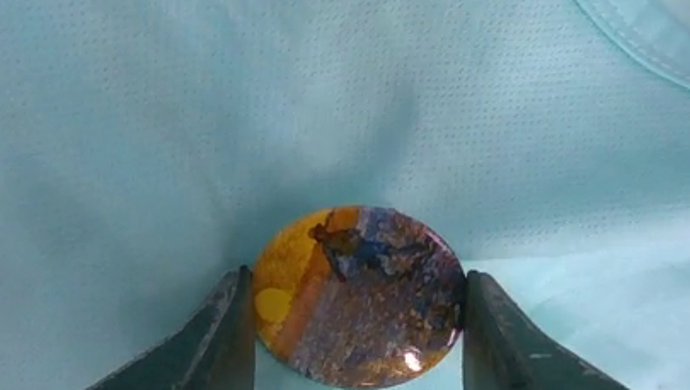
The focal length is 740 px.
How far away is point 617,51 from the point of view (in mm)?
158

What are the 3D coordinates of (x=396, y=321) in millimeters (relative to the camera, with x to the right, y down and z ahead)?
(10, 24, 138)

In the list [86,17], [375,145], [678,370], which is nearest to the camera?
[86,17]

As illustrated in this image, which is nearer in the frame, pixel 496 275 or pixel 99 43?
pixel 99 43

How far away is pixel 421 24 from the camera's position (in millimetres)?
135

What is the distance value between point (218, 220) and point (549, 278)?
81 mm

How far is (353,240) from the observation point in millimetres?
136

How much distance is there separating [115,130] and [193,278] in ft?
0.107

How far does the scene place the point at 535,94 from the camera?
15.2cm

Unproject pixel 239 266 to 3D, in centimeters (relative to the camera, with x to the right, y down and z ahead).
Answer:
(-2.0, 1.4, 14.5)

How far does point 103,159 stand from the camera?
129 millimetres

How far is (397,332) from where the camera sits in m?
0.139

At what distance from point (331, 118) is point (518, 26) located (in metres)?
0.042

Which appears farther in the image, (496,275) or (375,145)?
(496,275)

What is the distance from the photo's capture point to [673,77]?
16.8 centimetres

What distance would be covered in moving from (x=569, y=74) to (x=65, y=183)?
10.2 centimetres

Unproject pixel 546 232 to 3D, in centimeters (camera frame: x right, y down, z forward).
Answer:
(4.6, 0.9, 16.8)

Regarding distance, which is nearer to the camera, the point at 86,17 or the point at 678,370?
the point at 86,17

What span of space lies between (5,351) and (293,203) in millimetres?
58

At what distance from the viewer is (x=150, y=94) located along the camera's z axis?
12.6cm

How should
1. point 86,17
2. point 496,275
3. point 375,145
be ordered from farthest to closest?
point 496,275, point 375,145, point 86,17

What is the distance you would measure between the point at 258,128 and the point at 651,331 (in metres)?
0.126

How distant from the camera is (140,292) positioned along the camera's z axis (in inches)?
5.50
